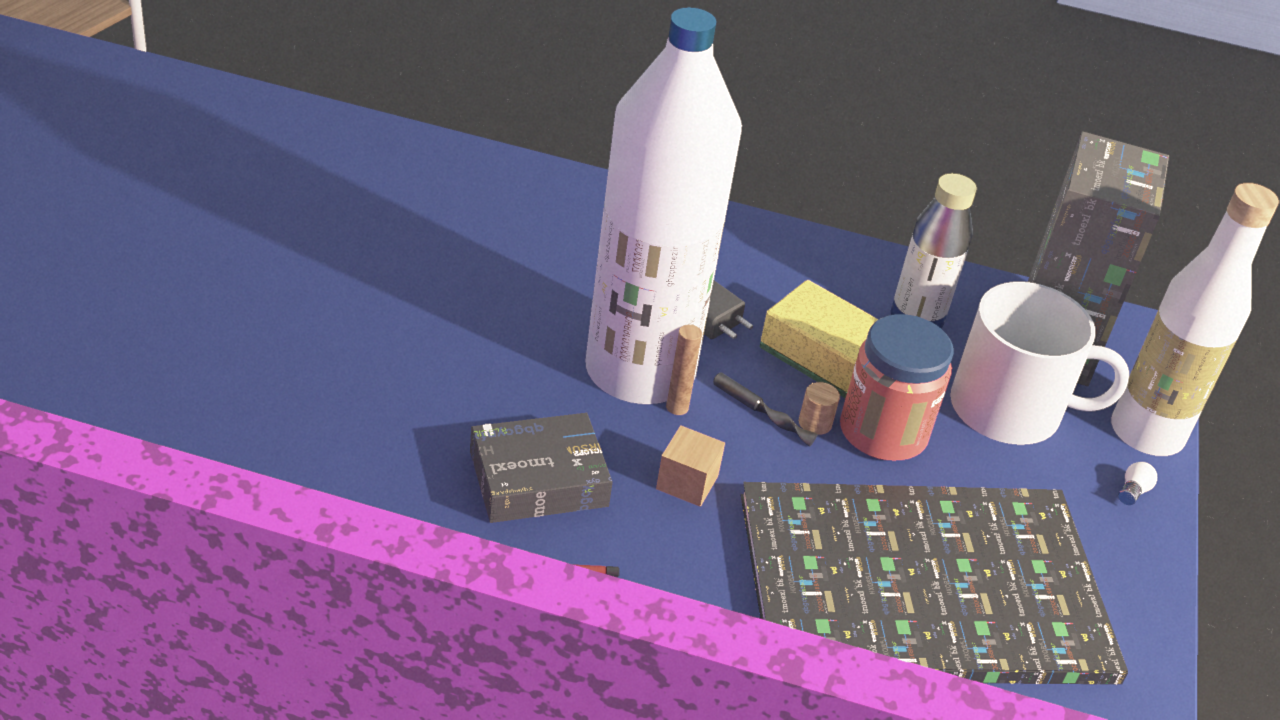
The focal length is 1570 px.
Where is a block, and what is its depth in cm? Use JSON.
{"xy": [690, 466], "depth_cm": 111.6}
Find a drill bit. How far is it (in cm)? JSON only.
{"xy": [761, 407], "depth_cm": 120.9}
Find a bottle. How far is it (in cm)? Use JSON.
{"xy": [1194, 331], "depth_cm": 114.9}
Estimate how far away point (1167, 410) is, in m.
1.200
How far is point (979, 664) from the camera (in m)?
1.040
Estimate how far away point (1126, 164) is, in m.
1.211
